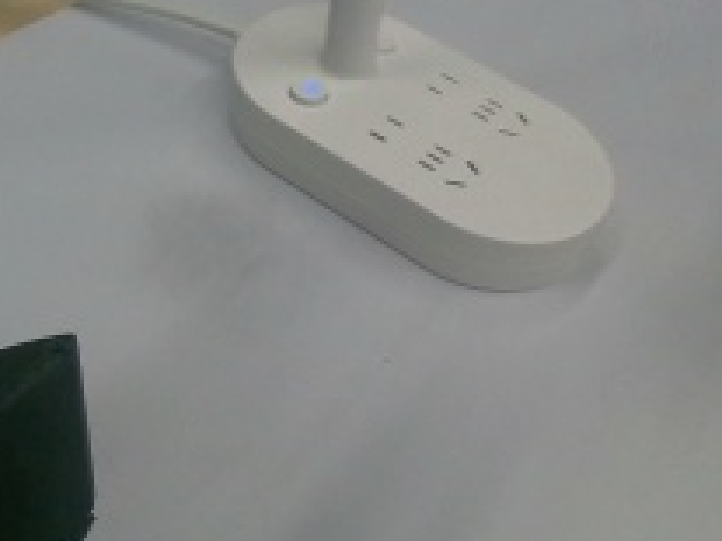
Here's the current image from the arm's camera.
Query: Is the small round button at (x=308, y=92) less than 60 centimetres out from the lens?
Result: Yes.
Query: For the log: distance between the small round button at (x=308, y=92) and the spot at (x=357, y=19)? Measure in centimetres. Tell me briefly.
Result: My estimate is 3.5 centimetres.
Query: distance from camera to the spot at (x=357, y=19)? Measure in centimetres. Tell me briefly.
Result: Estimated at 31.1 centimetres.
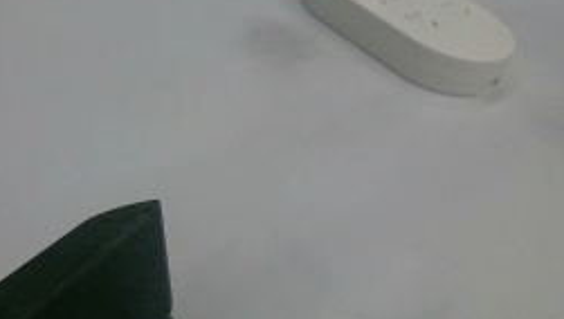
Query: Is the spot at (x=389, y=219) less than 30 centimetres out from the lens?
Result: Yes.
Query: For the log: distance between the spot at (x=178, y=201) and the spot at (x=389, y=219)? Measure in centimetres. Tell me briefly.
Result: My estimate is 10.3 centimetres.
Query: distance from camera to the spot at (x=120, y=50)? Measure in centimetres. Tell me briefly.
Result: Estimated at 31.5 centimetres.
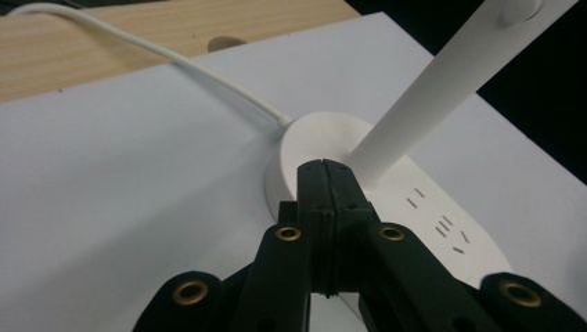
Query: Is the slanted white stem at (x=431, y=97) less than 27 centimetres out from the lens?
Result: Yes.
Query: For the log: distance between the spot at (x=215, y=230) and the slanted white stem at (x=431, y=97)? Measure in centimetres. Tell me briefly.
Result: My estimate is 12.5 centimetres.
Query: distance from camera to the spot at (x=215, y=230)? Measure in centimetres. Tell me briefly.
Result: Estimated at 16.3 centimetres.
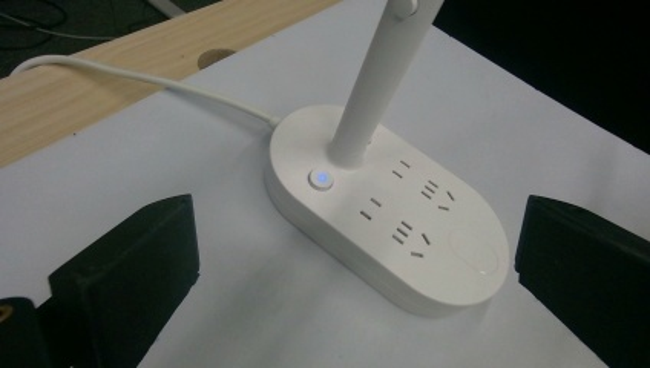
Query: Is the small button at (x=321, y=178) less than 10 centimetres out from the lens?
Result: No.
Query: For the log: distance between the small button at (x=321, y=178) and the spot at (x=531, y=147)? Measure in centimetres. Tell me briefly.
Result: My estimate is 24.8 centimetres.
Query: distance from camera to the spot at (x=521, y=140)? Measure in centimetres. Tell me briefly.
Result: Estimated at 33.9 centimetres.
